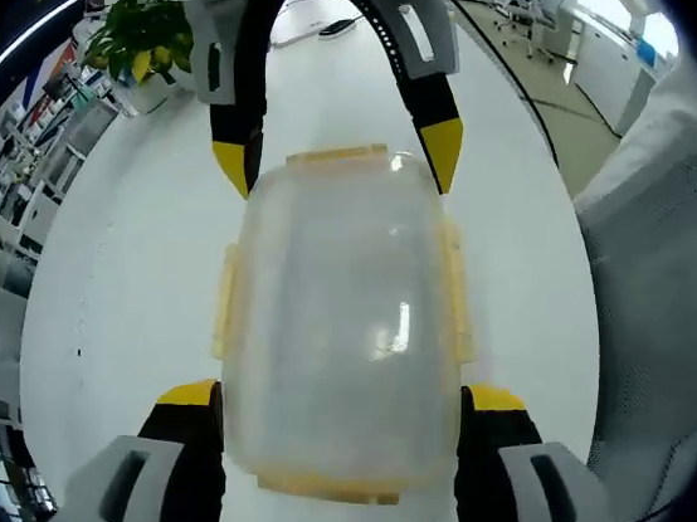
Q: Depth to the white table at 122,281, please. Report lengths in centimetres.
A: 24.7 centimeters
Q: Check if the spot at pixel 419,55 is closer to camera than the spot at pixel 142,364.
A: yes
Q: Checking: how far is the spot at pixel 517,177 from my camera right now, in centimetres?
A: 20.3 centimeters
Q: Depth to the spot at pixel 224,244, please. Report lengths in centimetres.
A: 23.1 centimeters
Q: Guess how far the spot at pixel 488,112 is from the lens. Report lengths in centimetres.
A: 24.3 centimeters
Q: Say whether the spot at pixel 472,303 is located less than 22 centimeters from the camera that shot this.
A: yes
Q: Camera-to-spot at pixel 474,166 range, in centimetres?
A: 21.5 centimeters
